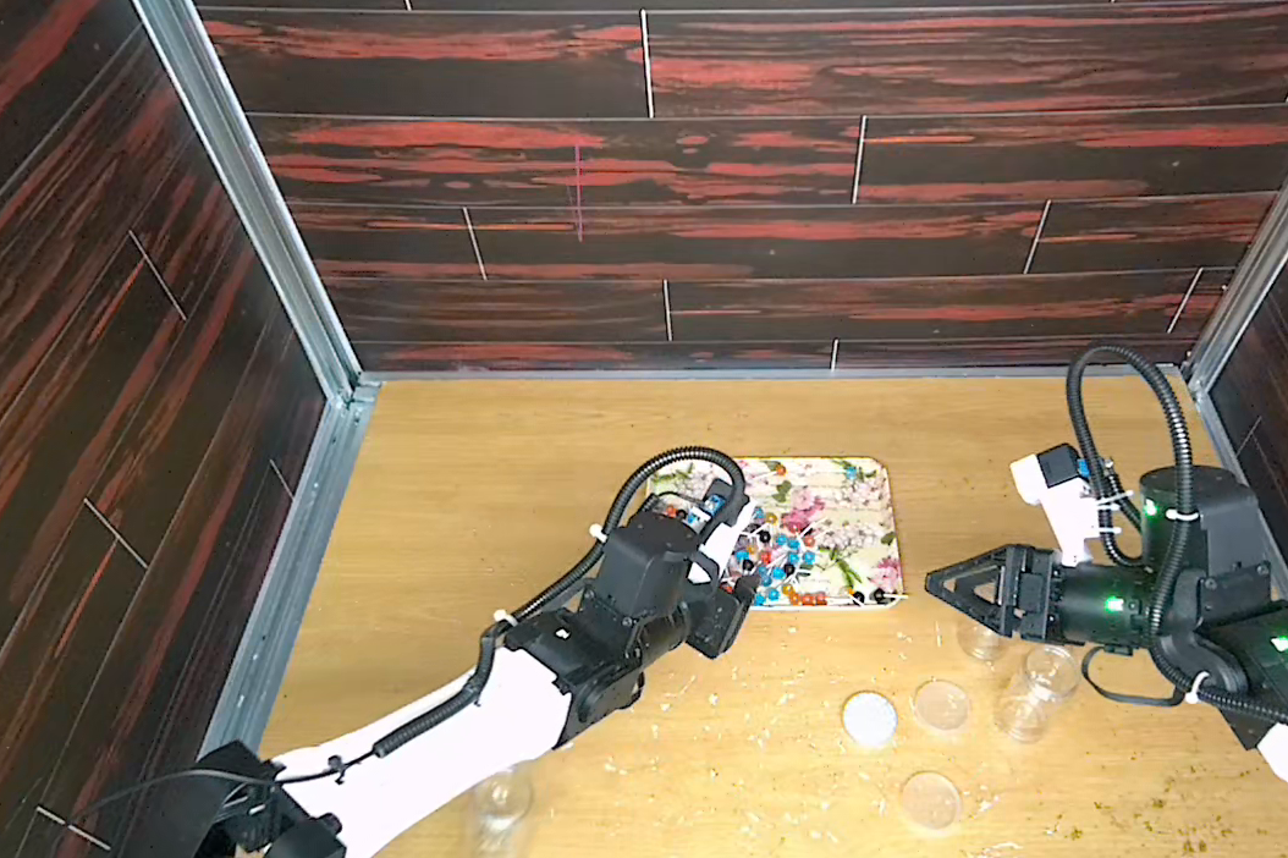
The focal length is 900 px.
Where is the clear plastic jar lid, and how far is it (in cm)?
(941, 707), 92.6 cm
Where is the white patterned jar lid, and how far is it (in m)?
(870, 721), 0.907 m
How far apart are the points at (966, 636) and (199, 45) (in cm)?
99.4
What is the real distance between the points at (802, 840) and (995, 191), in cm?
72.3
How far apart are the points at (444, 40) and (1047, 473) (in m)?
0.701
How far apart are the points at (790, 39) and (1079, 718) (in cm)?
73.8
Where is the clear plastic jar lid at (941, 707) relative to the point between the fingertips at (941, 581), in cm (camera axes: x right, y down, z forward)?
4.8, 15.7, 20.3
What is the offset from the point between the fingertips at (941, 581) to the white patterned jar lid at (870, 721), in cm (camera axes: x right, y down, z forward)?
-2.8, 16.7, 18.4
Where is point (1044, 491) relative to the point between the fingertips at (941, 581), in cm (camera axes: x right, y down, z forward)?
6.3, -7.4, -5.8
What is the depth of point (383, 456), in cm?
114.4
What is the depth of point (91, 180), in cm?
77.8
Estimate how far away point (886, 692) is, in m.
0.933
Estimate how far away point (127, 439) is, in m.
0.826
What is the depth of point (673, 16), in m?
0.860
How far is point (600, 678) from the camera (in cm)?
60.5
